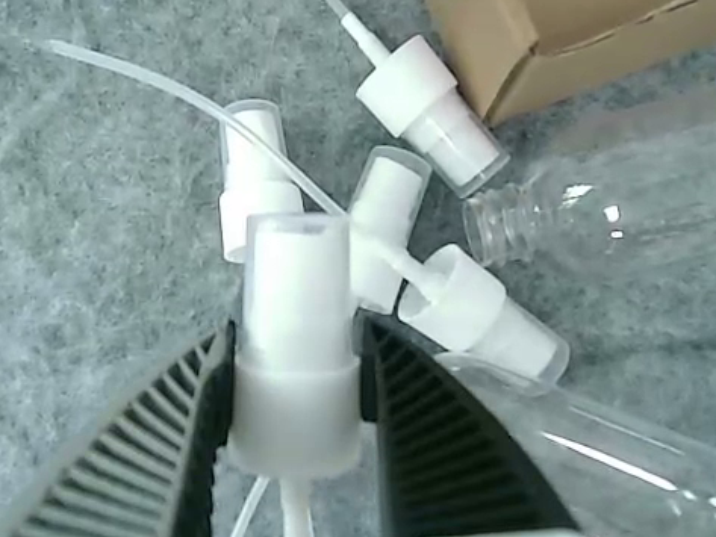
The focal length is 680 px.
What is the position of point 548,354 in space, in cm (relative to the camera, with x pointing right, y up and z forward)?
(4.5, -2.0, 16.3)

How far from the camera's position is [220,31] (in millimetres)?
186

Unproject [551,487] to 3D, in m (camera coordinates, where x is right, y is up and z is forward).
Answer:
(0.026, -0.029, 0.092)

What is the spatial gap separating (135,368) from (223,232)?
0.04m

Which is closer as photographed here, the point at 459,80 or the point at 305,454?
the point at 305,454

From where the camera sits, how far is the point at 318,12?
0.19m

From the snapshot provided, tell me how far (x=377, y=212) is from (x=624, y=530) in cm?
9.9

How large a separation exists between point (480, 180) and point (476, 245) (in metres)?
0.02

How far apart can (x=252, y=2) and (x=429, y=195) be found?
0.07 m

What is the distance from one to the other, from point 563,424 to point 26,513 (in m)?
0.13

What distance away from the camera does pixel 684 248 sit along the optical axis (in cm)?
17.8

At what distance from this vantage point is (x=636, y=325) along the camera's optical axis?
6.93 inches

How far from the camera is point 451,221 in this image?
18.0 centimetres

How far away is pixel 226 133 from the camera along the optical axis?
0.574 ft

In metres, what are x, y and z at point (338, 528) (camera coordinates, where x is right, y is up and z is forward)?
(-0.005, -0.066, 0.173)

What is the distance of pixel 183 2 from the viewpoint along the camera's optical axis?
0.19 metres

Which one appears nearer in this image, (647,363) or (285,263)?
(285,263)

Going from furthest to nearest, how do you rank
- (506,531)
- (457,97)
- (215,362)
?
(457,97), (215,362), (506,531)

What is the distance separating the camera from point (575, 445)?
6.81 inches

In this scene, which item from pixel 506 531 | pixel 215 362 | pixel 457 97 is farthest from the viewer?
pixel 457 97

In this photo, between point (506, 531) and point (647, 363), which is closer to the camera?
point (506, 531)

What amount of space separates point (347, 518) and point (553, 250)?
86 mm

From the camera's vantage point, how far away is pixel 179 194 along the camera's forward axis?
183 mm
